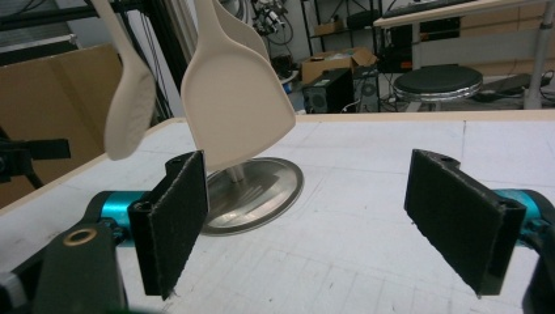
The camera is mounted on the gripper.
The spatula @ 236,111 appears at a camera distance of 10.1 in.
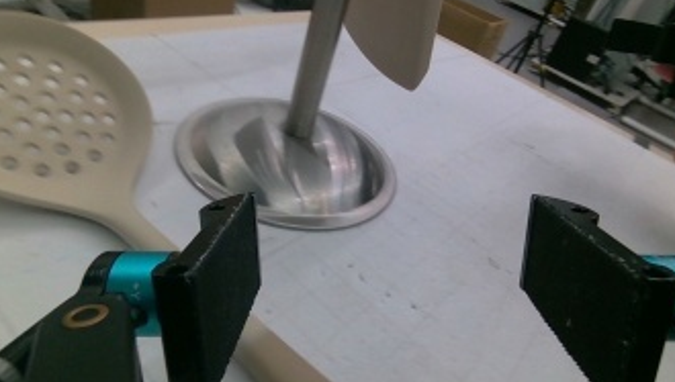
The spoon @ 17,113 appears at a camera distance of 8.8 in.
